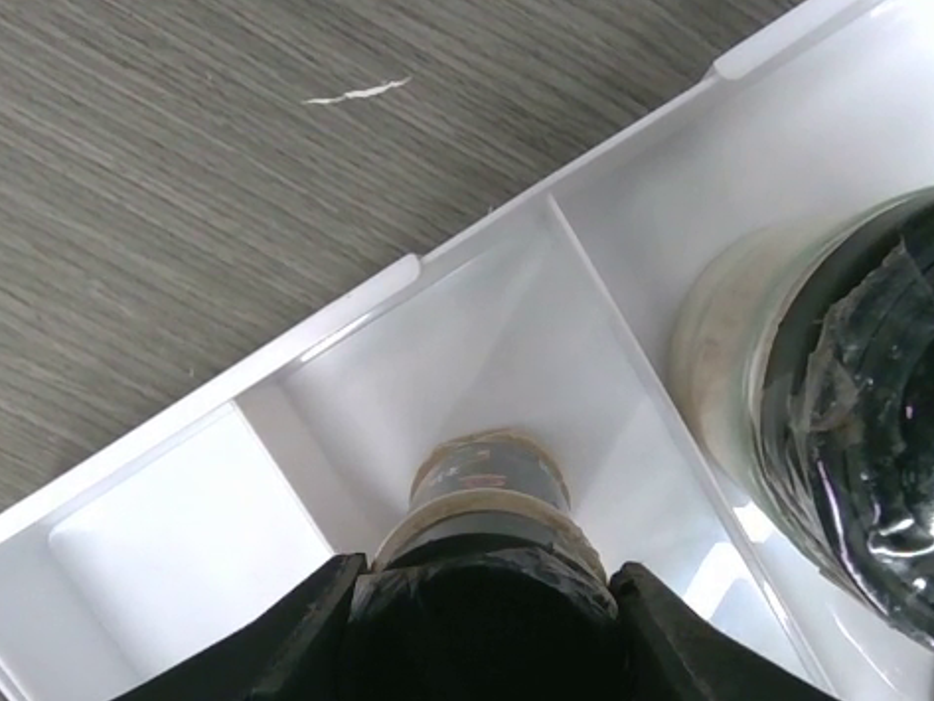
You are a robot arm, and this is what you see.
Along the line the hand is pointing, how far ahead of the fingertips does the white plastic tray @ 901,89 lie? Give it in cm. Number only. 11.0
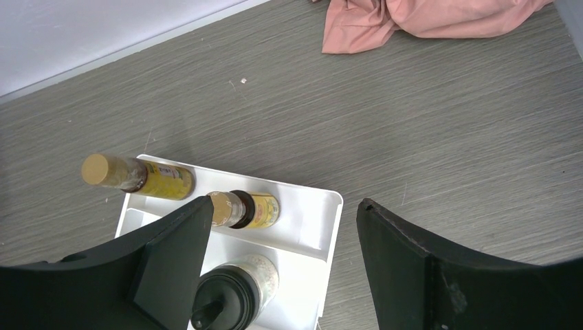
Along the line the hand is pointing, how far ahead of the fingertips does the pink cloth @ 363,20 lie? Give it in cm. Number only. 29.7
